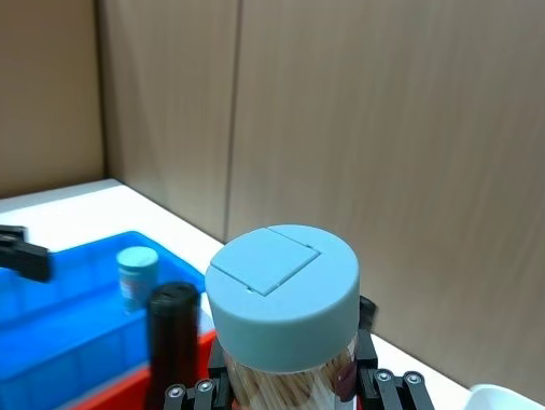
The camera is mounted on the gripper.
**Question:** Answer this for the image: the spot at <540, 97> closer to the camera than the spot at <287, 177>?
**Answer:** yes

**Question:** Is it the case that the spot at <392, 217> is closer to the camera than the spot at <268, 104>?
**Answer:** yes

**Question:** Give me the depth of the spot at <163, 203>. Answer in m. Digits only.
**Answer:** 0.852

**Question:** How far does the spot at <173, 154> lie from the point of view of this shot, in m? Digits only.
**Answer:** 0.782

**Question:** Can you tell how far the spot at <103, 91> is from the camera, in m? Digits only.
**Answer:** 0.888

